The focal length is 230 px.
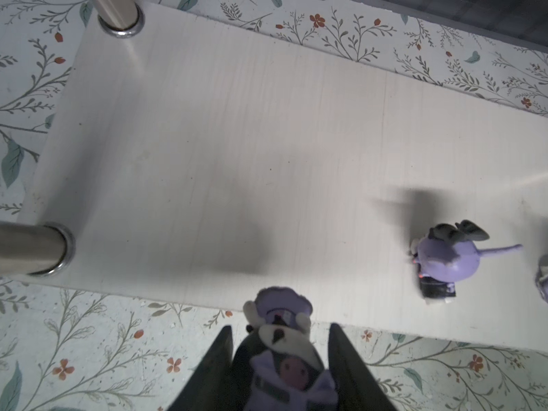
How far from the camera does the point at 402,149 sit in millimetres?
188

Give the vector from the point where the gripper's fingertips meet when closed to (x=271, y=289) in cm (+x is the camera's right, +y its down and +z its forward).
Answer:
(-0.3, -1.2, 2.1)

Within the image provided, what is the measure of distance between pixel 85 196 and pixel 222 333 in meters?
0.129

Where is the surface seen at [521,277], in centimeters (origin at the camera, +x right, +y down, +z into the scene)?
(20.3, 5.5, 18.3)

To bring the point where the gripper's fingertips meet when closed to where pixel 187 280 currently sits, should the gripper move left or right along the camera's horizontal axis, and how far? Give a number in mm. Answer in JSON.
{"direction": "left", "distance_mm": 57}

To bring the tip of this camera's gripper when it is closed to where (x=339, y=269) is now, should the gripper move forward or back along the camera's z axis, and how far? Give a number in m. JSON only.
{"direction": "forward", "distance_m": 0.071}

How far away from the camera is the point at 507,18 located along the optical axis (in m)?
0.321

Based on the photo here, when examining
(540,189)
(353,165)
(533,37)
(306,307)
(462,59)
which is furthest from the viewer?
(533,37)

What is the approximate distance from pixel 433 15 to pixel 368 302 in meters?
0.389

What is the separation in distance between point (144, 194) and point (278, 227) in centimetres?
9.2

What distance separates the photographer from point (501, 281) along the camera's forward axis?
0.181 m

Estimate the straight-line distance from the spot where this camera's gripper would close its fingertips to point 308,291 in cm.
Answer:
6.9

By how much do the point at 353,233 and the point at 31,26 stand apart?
0.348 meters

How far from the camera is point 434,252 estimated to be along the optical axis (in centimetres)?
14.5

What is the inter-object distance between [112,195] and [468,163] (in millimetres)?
276

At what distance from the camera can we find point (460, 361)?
0.233 m

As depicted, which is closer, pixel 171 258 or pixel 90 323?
pixel 171 258

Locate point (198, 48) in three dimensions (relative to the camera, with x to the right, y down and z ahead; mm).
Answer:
(-57, -112, 178)

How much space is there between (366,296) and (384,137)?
11.8 centimetres

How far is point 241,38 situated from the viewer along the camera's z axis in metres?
0.184

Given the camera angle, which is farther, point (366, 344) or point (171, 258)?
point (366, 344)

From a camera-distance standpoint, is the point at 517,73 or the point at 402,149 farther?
the point at 517,73

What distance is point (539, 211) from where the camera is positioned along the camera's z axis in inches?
7.74

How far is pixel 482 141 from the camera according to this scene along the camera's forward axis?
20.0 cm

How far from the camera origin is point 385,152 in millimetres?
185

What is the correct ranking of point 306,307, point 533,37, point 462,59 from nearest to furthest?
1. point 306,307
2. point 462,59
3. point 533,37

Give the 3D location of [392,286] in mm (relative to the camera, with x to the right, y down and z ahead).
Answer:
(87, 56, 168)
